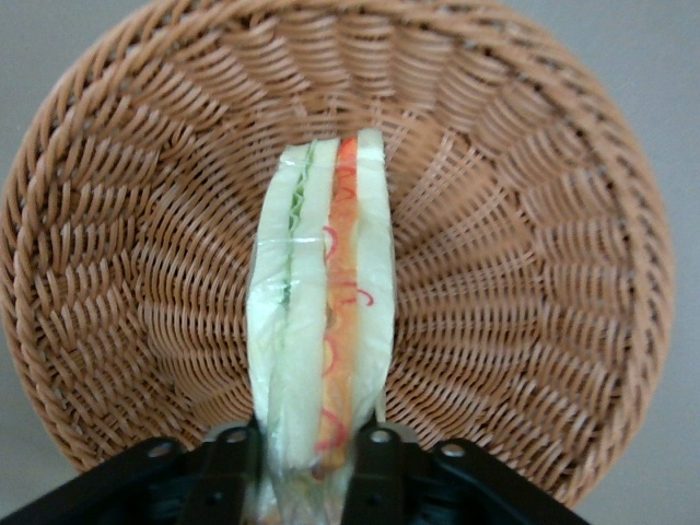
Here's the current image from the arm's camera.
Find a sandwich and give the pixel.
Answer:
(323, 328)
